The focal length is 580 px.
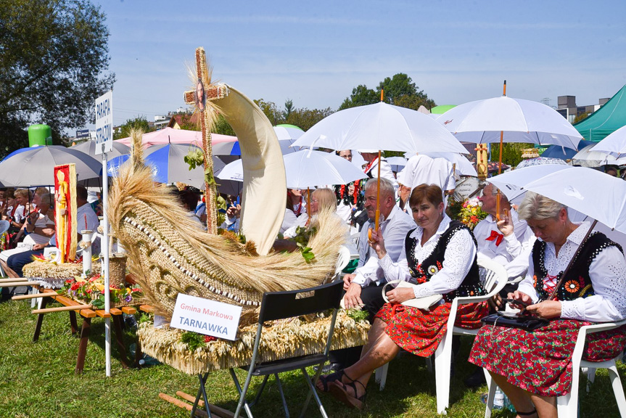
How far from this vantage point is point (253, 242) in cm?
325

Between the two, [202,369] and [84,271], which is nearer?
[202,369]

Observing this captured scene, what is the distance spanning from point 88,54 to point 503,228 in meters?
21.0

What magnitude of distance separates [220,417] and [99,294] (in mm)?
1776

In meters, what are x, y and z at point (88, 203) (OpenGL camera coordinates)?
(-2.61, 0.06, -6.72)

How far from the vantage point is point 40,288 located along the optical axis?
17.6 ft

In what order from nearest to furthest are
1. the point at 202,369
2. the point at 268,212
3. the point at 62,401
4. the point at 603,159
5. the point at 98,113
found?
the point at 202,369 < the point at 268,212 < the point at 62,401 < the point at 98,113 < the point at 603,159

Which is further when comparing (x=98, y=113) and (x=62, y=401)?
(x=98, y=113)

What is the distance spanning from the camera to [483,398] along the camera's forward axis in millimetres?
3947

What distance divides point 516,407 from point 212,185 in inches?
82.9

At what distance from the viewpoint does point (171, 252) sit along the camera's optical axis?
2.87 metres

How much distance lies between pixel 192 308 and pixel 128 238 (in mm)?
481

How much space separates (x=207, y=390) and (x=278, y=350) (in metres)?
1.39

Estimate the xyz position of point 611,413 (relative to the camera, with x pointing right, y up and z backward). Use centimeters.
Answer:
(188, -128, -363)

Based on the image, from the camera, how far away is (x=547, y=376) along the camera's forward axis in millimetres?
2975

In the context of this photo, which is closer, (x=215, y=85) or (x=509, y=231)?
(x=215, y=85)

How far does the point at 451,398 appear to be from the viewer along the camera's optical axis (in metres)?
4.01

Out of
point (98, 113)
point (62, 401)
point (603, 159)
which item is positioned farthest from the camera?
point (603, 159)

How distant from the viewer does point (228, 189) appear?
9211 millimetres

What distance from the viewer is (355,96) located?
73.4 meters

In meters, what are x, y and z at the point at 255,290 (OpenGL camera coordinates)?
(-0.30, -0.43, -3.02)

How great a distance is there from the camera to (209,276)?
9.53 feet

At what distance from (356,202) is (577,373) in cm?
478
